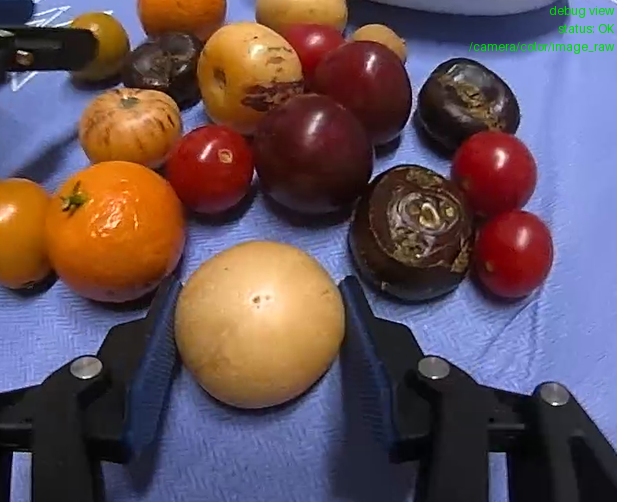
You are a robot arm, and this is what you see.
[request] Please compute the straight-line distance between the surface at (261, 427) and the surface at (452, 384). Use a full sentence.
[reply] The 3D distance between the surface at (261, 427) and the surface at (452, 384) comes to 6.0cm.
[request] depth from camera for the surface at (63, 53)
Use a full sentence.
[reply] Along the camera's viewing axis, the surface at (63, 53) is 13.2cm out.
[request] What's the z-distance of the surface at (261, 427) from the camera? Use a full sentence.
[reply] By my estimate, the surface at (261, 427) is 11.3cm from the camera.
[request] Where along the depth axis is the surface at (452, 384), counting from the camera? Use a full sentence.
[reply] Measured from the camera, the surface at (452, 384) is 7.7cm away.
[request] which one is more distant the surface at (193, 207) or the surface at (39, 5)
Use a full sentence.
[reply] Between the surface at (193, 207) and the surface at (39, 5), the more distant from the lens is the surface at (39, 5).
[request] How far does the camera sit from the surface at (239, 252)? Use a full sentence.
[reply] The range from the camera to the surface at (239, 252) is 10.8cm.
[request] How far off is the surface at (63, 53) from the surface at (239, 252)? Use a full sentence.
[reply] A straight line from the surface at (239, 252) to the surface at (63, 53) would be 11.2cm long.
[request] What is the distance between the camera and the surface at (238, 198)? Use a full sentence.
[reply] Looking through the camera, the surface at (238, 198) is about 13.8cm away.
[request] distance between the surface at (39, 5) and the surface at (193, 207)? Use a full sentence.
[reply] The distance separating the surface at (39, 5) and the surface at (193, 207) is roughly 27.4cm.
